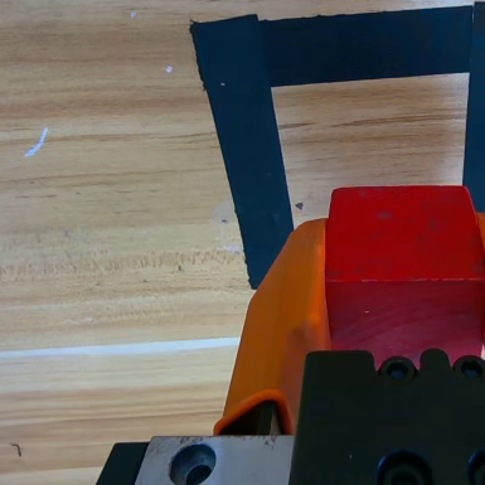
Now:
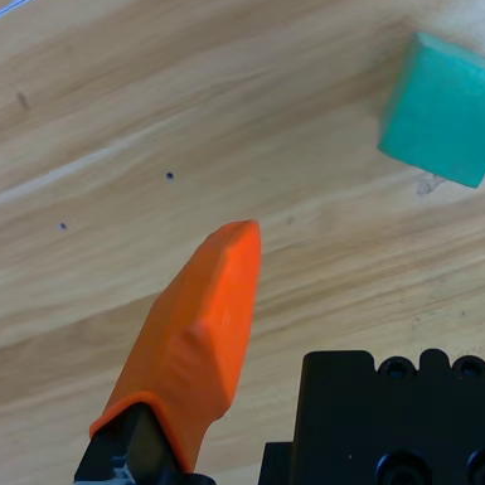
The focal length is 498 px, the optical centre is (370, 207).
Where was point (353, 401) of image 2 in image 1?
on the gripper
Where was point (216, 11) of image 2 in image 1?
out of view
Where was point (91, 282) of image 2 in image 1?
out of view
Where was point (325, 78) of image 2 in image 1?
out of view
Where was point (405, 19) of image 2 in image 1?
out of view
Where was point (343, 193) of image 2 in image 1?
out of view
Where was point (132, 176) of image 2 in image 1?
out of view
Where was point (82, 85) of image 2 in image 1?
out of view
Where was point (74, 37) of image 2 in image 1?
out of view
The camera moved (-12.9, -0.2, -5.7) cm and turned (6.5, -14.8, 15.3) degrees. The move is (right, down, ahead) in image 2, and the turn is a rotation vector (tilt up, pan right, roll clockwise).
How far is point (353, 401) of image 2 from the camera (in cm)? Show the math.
Same point in image 1: it moves with the camera, so can't triangulate
Depth by eye ≈ 7.2 cm
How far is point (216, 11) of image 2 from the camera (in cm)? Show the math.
Same point in image 1: out of view, so can't triangulate
Depth by eye ≈ 19.8 cm
